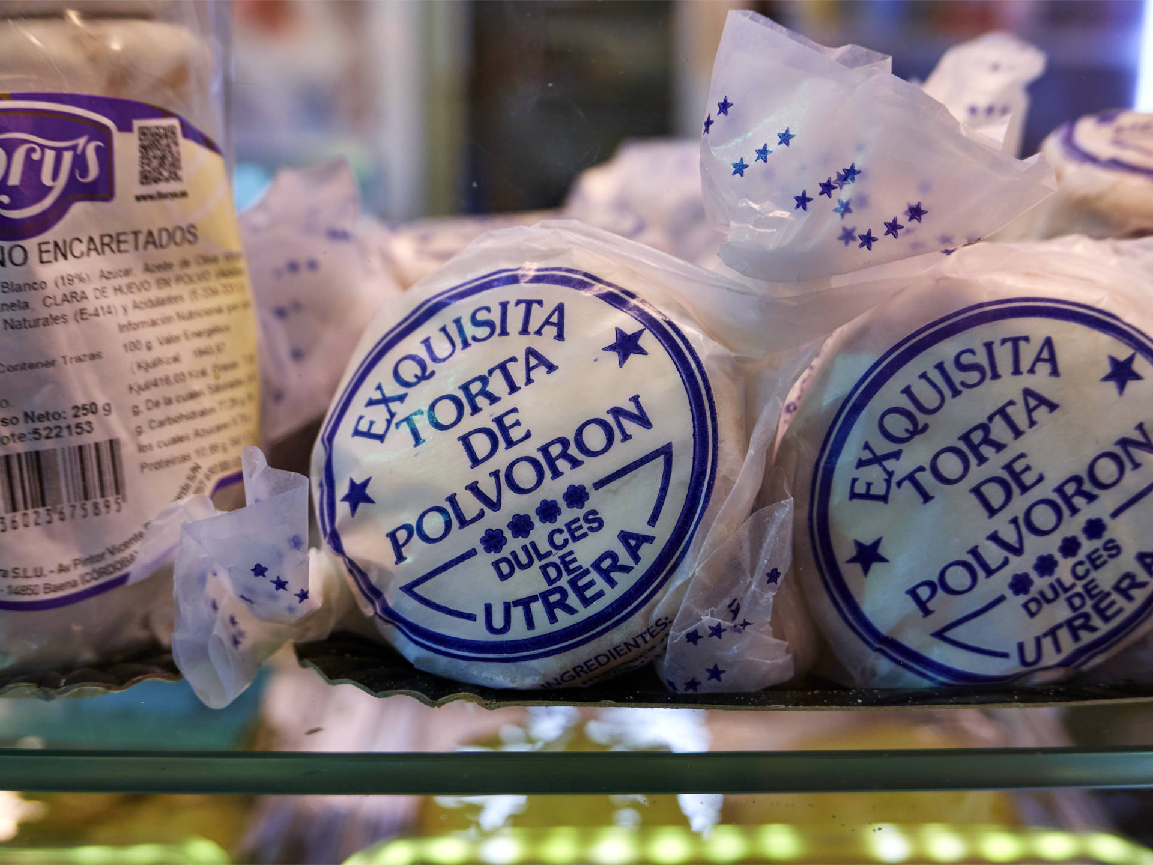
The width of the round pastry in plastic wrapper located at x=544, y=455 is 8 cm.
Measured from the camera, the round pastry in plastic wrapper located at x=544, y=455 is 20 cm away.
